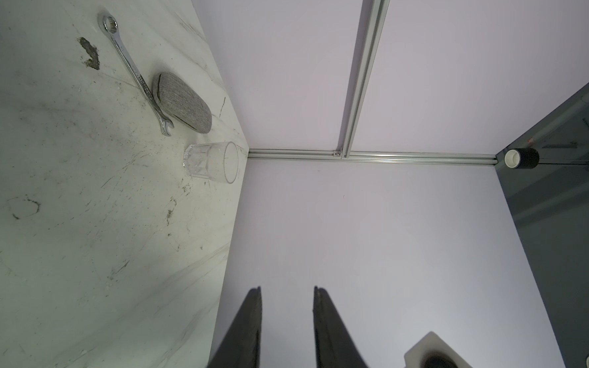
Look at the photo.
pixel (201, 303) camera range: 55.9 cm
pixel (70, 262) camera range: 24.8 cm
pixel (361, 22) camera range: 48.1 cm
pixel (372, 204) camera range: 82.9 cm
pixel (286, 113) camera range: 74.0 cm
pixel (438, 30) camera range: 47.4 cm
